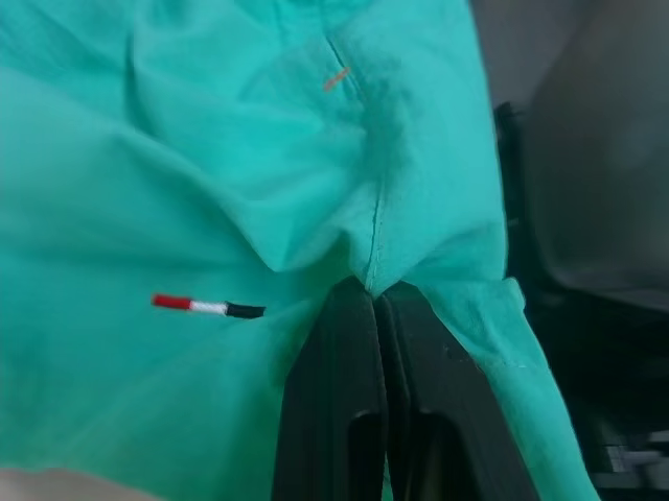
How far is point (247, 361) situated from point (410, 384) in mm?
39

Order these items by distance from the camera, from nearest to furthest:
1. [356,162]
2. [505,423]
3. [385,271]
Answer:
[505,423] < [385,271] < [356,162]

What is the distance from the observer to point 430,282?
0.098 m

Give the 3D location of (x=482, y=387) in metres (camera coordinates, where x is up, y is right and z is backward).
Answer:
(-0.021, 0.023, -0.063)

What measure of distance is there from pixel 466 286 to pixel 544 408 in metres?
0.030

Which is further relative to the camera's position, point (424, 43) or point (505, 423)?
point (424, 43)

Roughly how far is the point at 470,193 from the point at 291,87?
0.061m

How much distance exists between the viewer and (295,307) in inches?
3.55

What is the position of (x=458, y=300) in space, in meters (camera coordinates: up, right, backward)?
(-0.011, 0.029, -0.096)

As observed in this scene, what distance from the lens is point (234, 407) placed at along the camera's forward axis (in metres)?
0.083

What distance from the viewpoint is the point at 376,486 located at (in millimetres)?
61

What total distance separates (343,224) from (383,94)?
43 millimetres

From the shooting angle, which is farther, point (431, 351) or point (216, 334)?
point (216, 334)

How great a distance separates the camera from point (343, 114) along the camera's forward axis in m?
0.117

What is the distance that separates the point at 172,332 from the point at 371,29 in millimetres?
100

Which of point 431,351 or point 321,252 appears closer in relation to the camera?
point 431,351

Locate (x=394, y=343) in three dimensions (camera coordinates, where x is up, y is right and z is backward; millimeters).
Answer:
(-16, 10, -70)

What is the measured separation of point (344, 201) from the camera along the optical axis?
0.319 ft

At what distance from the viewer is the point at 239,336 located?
3.54 inches

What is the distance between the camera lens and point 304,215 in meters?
0.100

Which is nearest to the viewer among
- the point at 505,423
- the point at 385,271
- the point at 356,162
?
the point at 505,423

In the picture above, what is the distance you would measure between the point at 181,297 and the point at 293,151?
0.049 meters

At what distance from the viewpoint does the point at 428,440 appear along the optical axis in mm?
60
